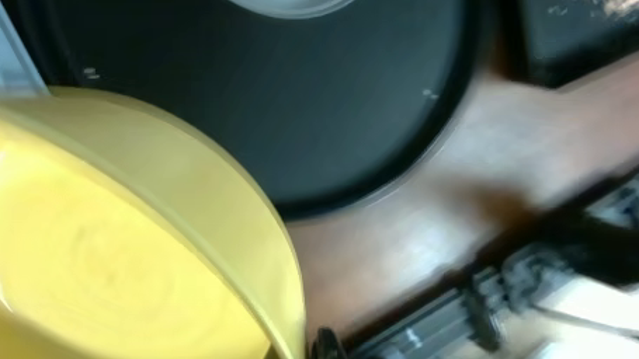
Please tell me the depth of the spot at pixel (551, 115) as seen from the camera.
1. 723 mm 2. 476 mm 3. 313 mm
2
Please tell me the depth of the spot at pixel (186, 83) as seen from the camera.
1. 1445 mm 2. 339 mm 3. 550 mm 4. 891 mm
2
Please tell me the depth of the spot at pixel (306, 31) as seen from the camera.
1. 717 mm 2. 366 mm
2
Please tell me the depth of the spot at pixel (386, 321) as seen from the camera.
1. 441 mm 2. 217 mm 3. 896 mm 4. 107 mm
1
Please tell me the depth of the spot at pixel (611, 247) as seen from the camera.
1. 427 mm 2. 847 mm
1
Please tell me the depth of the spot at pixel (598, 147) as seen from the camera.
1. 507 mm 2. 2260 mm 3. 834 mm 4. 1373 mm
1
